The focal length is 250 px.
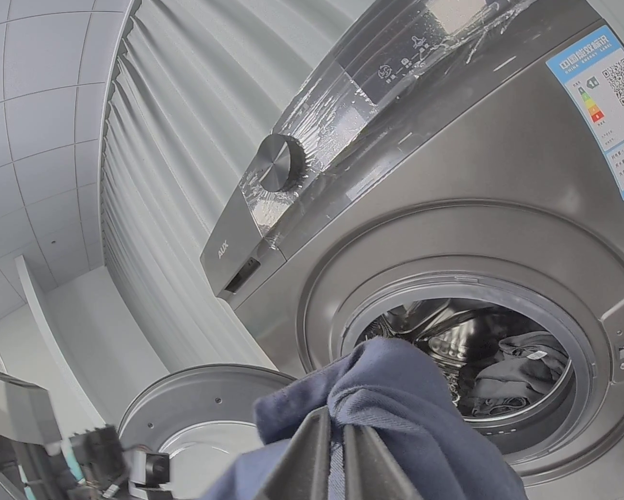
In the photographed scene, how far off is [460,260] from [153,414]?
1.527 feet

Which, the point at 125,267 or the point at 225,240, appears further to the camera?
the point at 125,267

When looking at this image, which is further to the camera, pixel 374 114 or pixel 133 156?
pixel 133 156

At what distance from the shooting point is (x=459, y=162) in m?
0.17

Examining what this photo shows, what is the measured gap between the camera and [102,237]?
3.09 meters

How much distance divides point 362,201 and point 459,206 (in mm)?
84

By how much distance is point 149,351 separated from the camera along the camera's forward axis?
317.8cm

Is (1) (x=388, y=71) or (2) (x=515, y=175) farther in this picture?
(1) (x=388, y=71)

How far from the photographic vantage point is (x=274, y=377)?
35.5 cm

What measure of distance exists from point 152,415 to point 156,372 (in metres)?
3.74

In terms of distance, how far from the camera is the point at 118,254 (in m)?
2.72

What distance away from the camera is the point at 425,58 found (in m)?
0.14

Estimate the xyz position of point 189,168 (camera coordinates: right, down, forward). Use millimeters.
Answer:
(-631, -430, 1215)

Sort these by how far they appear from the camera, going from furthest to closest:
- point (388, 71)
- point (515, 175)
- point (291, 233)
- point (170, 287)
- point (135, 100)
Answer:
1. point (170, 287)
2. point (135, 100)
3. point (291, 233)
4. point (388, 71)
5. point (515, 175)

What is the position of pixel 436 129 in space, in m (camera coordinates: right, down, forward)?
(0.090, -0.092, 0.166)

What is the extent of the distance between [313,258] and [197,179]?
1149mm

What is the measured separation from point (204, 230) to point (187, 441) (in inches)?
45.40

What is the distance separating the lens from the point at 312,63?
0.74 m

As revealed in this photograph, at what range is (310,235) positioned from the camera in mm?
272

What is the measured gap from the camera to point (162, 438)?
0.30 m

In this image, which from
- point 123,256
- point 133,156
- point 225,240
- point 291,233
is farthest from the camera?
point 123,256

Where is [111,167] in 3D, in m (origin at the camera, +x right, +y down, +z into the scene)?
(-1.932, -0.835, 2.023)

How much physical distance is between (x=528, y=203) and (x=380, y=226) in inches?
4.99
